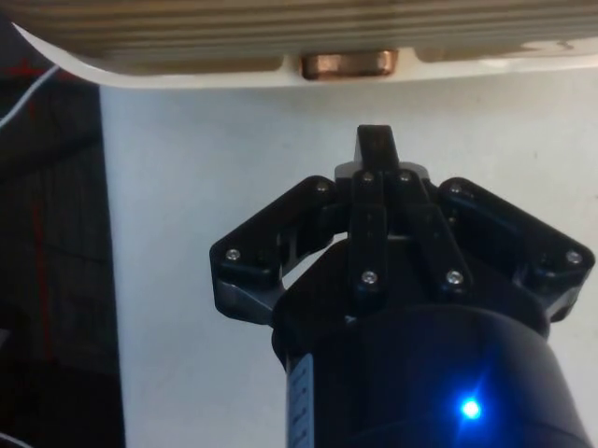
(1) Could you estimate how far the surface at (134, 313) is from the camera?
A. 89.4 cm B. 50.5 cm C. 158.2 cm
Solution: B. 50.5 cm
(2) How far from the surface at (263, 124) is the surface at (478, 348)?
A. 19.7 cm B. 32.7 cm C. 11.9 cm
Solution: B. 32.7 cm
(3) What depth does the camera see the surface at (326, 112) at?
A. 61.2 cm B. 41.0 cm
Solution: B. 41.0 cm
(4) i need the depth for the surface at (370, 200)
A. 10.2 cm B. 17.7 cm
Solution: B. 17.7 cm
